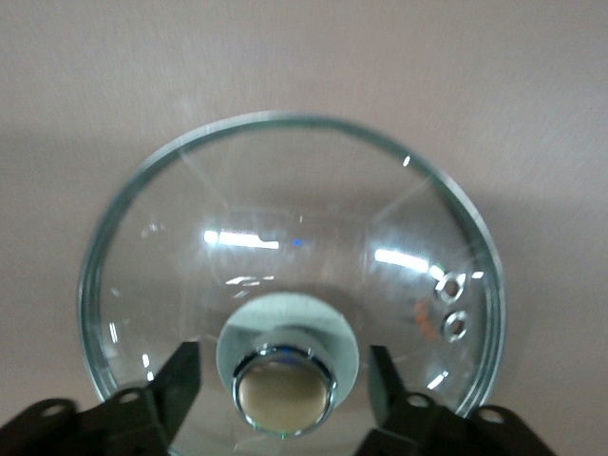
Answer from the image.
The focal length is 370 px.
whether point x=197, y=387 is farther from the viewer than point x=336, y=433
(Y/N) N
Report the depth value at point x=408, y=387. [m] 0.215 metres
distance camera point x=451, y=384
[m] 0.214 metres
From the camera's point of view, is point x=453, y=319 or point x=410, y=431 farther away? Point x=453, y=319
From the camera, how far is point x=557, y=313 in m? 0.214 metres
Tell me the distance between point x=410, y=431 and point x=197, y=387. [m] 0.093 metres
